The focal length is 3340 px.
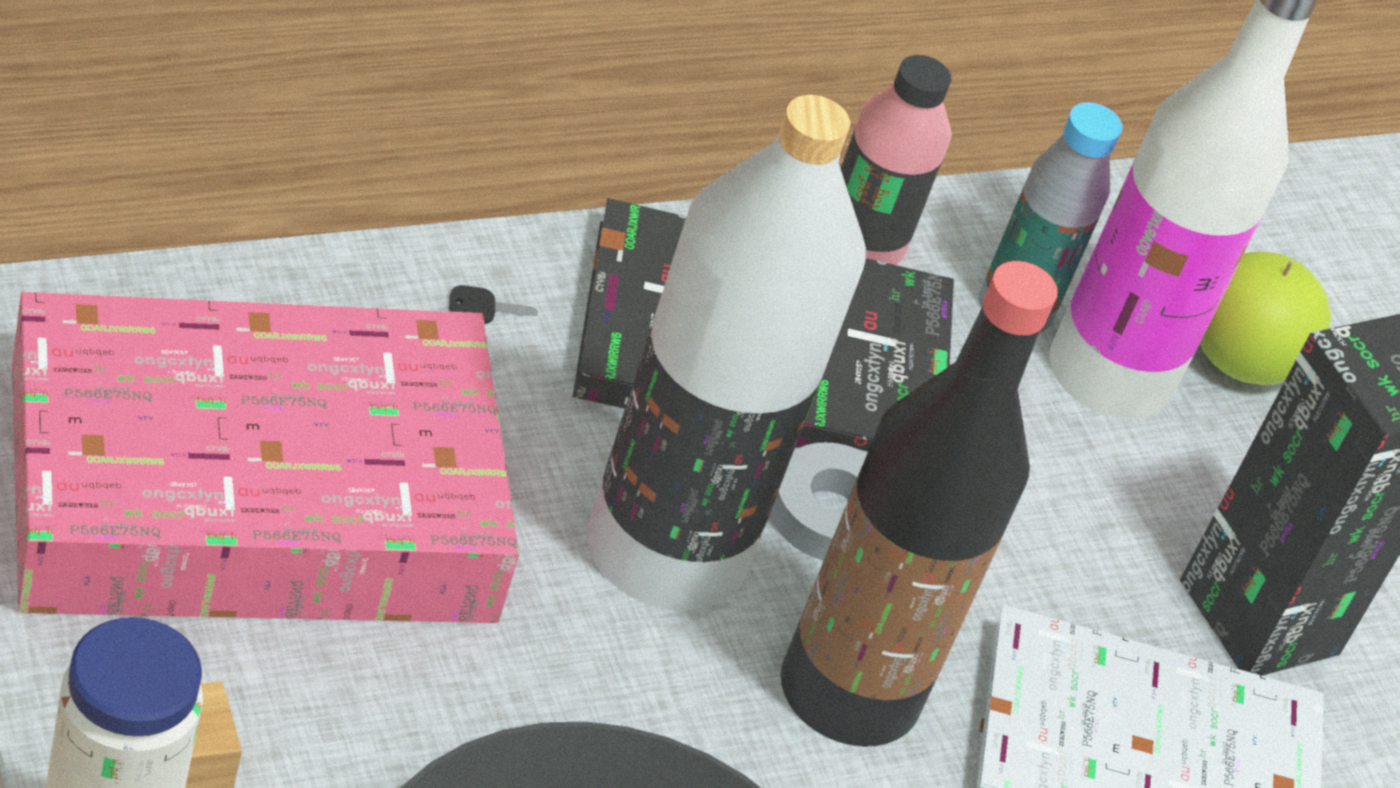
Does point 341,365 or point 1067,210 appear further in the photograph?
point 1067,210

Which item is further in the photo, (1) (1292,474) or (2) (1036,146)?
(2) (1036,146)

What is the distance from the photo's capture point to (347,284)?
183.4cm

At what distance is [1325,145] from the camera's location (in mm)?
2114

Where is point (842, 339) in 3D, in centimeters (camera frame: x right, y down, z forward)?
(8.0, -3.0, 186.6)

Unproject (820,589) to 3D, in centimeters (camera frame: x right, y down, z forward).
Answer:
(6.0, 9.7, 165.7)

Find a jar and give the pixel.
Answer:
(127,708)

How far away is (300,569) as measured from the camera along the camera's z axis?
1640 mm

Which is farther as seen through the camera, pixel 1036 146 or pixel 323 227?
pixel 1036 146

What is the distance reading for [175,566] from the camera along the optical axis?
1623mm

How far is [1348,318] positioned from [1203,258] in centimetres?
23.1

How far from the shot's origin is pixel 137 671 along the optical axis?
1436 mm

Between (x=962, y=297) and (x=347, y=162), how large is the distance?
1042mm

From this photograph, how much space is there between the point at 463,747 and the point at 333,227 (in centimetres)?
128.1

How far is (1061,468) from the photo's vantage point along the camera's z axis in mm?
1865

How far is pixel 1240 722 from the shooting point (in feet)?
5.71

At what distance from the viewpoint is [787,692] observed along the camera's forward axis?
1.71 m

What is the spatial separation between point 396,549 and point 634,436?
132mm
